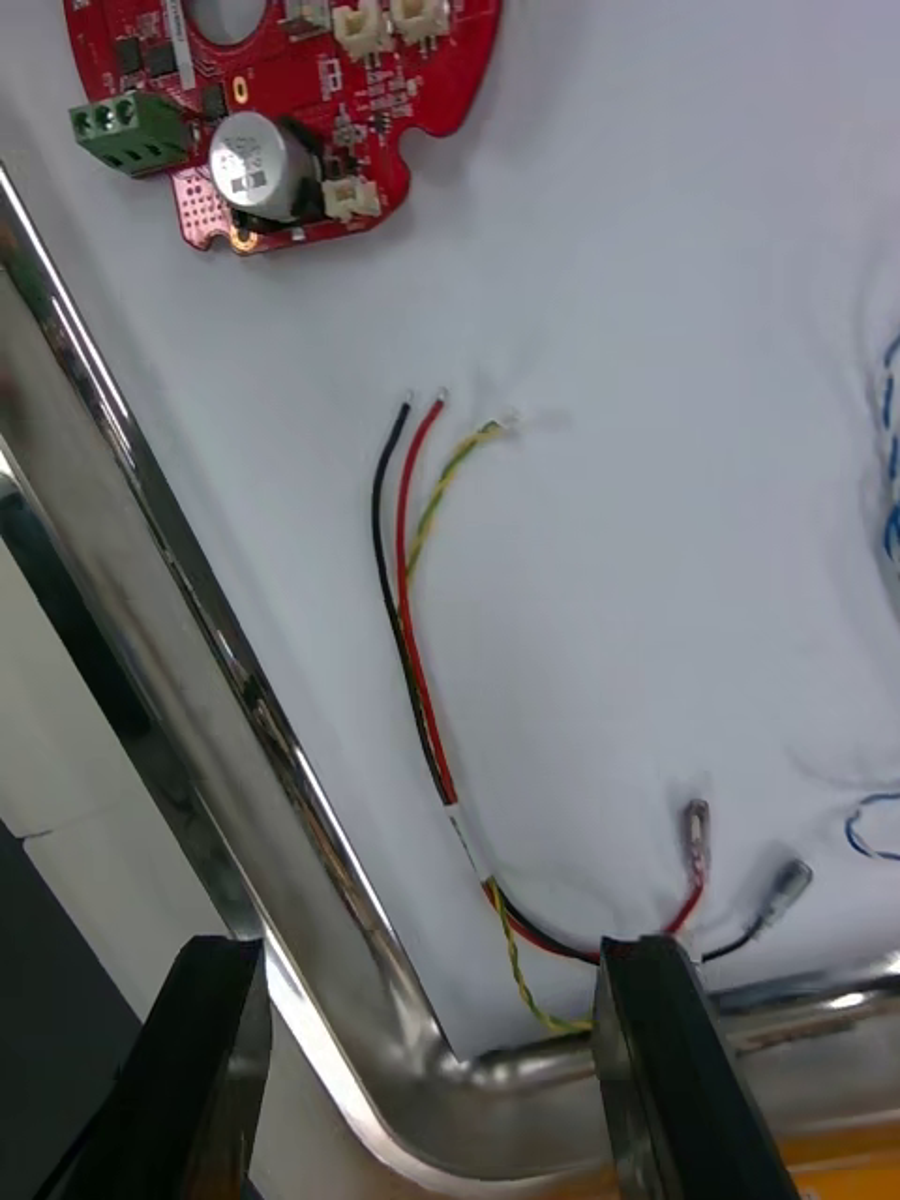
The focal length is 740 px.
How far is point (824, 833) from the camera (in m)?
0.177
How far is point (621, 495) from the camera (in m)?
0.159
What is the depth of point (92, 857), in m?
0.212
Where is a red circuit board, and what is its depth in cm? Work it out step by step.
Location: (375, 94)
Edge pixels: (72, 126), (458, 126)
Size in pixels = 458 − 72 = 386 px
Physical size ≈ 7.3 cm
Distance from the camera = focal length × physical size / size in pixels = 740 × 7.3 / 386 = 14.0 cm
